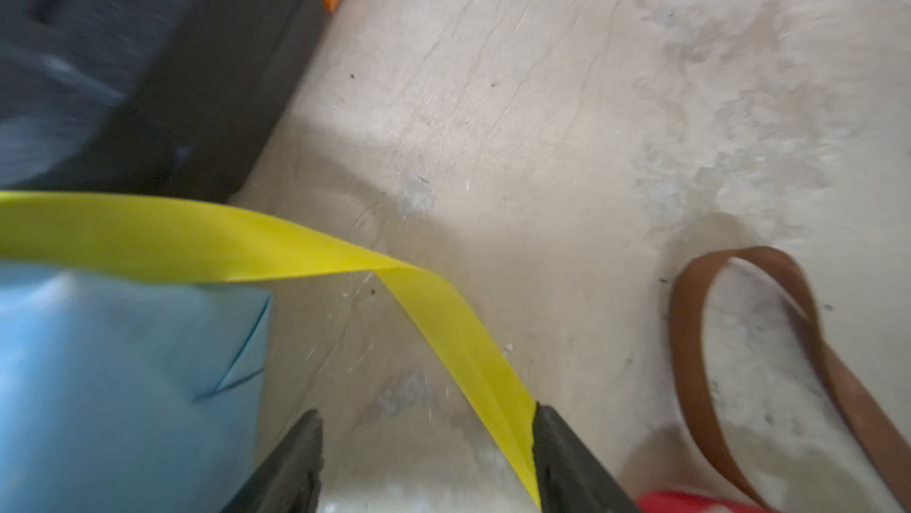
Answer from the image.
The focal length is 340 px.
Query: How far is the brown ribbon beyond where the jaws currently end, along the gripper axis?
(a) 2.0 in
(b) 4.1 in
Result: (a)
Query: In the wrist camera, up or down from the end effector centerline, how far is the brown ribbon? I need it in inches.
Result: up by 0.6 in
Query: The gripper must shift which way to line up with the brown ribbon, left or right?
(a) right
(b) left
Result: (a)
